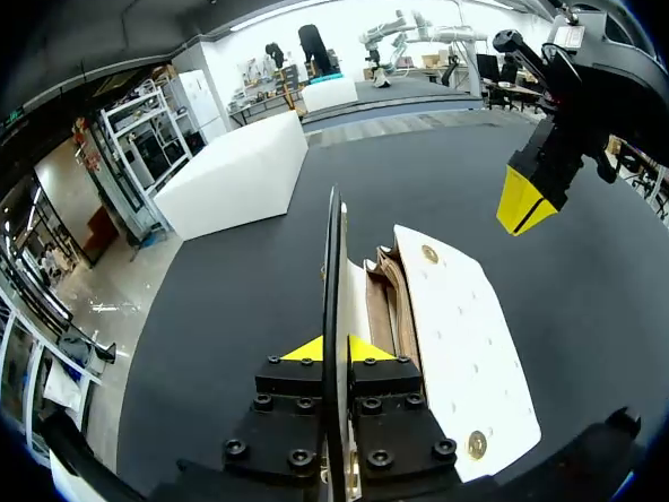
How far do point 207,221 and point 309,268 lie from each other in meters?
0.309

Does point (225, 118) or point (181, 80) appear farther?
point (225, 118)

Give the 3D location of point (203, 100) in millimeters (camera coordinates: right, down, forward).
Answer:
(-2735, -3153, 3714)

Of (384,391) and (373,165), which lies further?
(373,165)

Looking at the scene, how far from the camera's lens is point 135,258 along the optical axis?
105.88 inches

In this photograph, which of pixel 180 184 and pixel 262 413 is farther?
pixel 180 184

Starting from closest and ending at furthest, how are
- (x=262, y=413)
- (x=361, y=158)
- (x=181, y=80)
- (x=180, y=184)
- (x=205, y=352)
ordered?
(x=262, y=413) < (x=205, y=352) < (x=180, y=184) < (x=361, y=158) < (x=181, y=80)

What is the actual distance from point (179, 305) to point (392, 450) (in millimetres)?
454

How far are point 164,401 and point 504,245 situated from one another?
1.846 feet

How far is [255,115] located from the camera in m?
4.655

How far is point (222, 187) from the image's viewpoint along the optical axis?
1.442 feet

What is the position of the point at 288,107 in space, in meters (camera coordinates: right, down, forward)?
(-1.016, -3.150, 4.538)

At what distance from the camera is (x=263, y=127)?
1.876 ft

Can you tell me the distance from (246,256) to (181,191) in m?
0.231

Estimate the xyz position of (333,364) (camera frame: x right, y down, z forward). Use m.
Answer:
(0.000, 0.043, 0.083)

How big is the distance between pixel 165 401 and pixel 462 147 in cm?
83.6

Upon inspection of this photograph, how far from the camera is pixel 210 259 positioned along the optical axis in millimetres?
448

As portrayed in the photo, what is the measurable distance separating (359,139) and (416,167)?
289 mm

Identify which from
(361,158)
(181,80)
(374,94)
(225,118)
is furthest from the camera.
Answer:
(225,118)

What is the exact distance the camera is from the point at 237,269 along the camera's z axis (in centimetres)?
40.3

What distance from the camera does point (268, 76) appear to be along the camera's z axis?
426.6 centimetres

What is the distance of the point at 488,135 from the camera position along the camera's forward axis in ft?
1.871

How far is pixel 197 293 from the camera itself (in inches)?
15.24
